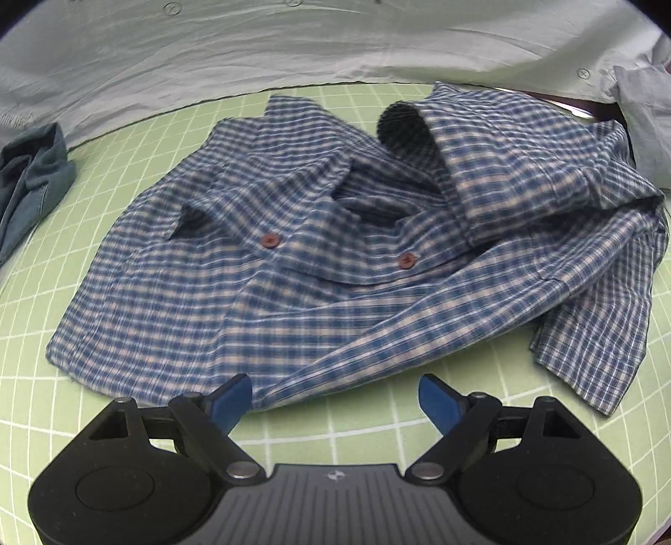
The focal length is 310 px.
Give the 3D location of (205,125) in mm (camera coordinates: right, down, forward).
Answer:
(-172, -237, 340)

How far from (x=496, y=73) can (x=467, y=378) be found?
49.6 cm

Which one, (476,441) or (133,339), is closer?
(476,441)

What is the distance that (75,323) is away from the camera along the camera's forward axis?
0.615 feet

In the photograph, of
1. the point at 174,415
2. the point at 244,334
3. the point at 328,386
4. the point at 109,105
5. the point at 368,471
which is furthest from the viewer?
the point at 109,105

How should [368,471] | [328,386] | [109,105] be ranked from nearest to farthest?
[368,471]
[328,386]
[109,105]

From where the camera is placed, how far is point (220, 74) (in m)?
0.371

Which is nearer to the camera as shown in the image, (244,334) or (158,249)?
(244,334)

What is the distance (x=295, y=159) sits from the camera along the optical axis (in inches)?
10.27

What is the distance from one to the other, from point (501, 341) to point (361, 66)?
442 mm

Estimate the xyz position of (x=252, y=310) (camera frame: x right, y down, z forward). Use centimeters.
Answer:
(-5.1, 0.4, 18.8)

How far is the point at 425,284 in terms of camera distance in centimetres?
19.9

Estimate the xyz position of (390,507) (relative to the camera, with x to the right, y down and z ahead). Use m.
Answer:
(0.010, 0.038, 0.049)

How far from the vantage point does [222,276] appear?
0.688 ft

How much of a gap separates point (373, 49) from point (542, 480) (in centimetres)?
53.0

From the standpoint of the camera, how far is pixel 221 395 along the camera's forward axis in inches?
4.09

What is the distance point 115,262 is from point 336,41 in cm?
42.8

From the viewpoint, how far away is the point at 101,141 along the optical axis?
1.201ft

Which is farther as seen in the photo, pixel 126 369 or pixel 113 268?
pixel 113 268

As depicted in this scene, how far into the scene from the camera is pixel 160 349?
18.6cm

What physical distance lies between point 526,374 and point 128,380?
26.6cm

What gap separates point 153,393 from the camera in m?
0.170

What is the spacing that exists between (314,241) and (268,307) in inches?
1.97
